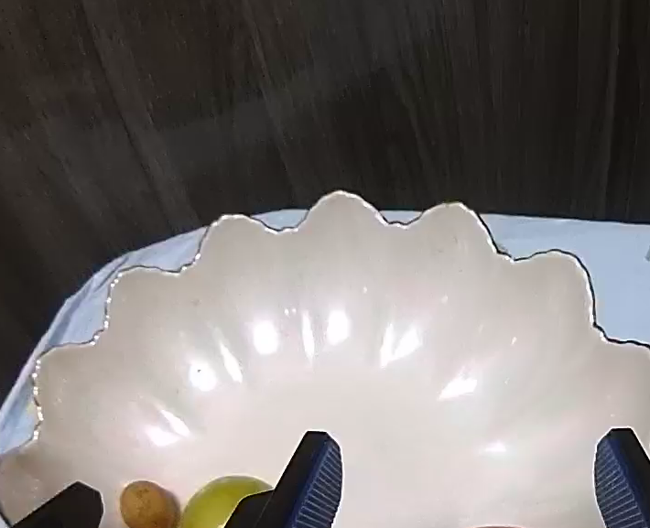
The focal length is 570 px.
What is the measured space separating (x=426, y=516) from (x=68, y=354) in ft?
0.619

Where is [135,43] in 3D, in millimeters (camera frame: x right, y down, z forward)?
(-145, -157, 373)

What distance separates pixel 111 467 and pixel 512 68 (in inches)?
17.14

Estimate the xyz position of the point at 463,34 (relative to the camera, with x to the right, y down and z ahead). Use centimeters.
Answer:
(10.6, -19.2, 43.2)

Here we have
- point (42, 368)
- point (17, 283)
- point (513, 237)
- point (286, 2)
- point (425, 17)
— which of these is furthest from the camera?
point (17, 283)

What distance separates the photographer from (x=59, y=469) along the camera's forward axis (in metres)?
0.237

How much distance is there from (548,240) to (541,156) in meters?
0.237

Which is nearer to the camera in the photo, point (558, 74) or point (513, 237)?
point (513, 237)

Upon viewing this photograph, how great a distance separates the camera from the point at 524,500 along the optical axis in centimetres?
21.0

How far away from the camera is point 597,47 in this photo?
0.463 metres

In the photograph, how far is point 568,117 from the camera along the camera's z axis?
0.508 metres

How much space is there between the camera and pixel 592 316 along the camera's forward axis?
8.22 inches

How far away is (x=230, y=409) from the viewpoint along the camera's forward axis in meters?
0.288

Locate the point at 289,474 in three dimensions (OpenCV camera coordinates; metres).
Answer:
(-0.008, 0.039, 0.102)

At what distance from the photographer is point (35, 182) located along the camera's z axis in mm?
412

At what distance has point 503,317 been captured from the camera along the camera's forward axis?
24.5 cm

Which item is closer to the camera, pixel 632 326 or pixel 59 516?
pixel 59 516

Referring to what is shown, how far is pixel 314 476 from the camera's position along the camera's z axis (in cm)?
10.2

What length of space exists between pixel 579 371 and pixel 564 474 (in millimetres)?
43

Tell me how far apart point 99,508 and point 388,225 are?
18.6 cm

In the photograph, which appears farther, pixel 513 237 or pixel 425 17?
pixel 425 17

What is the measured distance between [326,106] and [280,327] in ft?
0.717

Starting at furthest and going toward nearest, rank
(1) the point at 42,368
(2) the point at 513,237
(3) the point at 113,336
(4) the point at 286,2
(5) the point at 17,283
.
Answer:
(5) the point at 17,283 > (4) the point at 286,2 > (2) the point at 513,237 > (3) the point at 113,336 > (1) the point at 42,368
